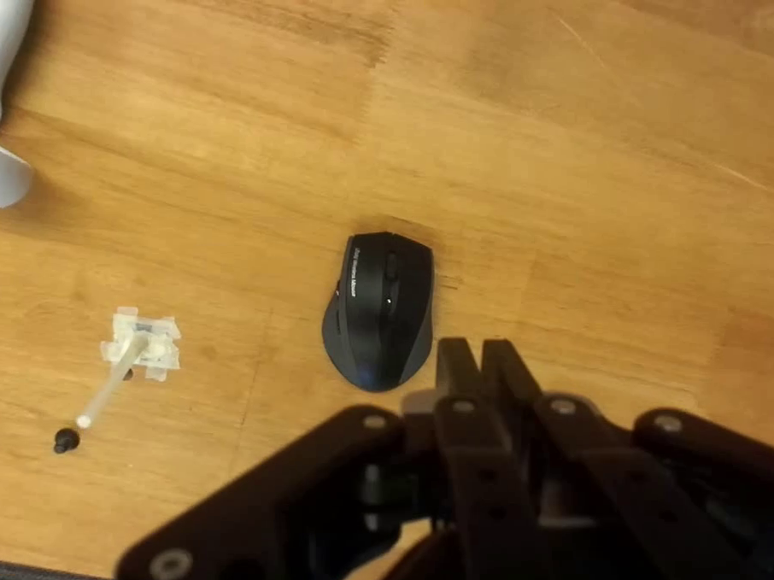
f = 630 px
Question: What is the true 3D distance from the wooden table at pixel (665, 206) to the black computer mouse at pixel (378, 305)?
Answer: About 20.2 cm.

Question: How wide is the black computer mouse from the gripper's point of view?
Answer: About 6.7 cm.

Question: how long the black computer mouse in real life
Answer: About 10.1 cm.

